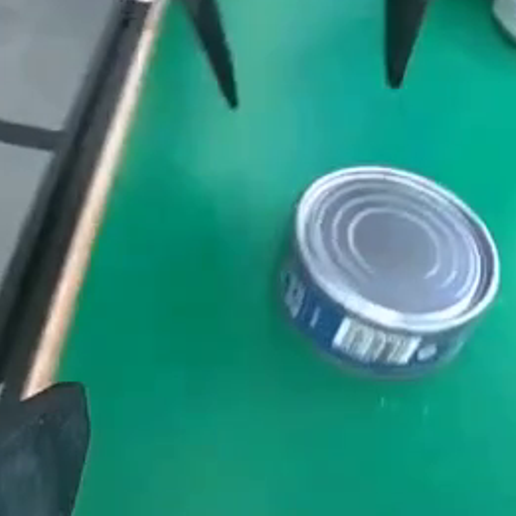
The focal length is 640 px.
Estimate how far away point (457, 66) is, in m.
0.403
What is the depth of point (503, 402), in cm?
25.9
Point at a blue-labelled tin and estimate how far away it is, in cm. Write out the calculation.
Position in the image: (392, 267)
Opposite edges: (293, 240), (488, 305)
Span in the image = sqrt((488 - 293)**2 + (305 - 240)**2) = 206 px
Real span ~ 7.5 cm
Distance from the camera = focal length * real span / span in the image = 640 * 7.5 / 206 = 23.3 cm
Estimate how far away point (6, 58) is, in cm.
151.9
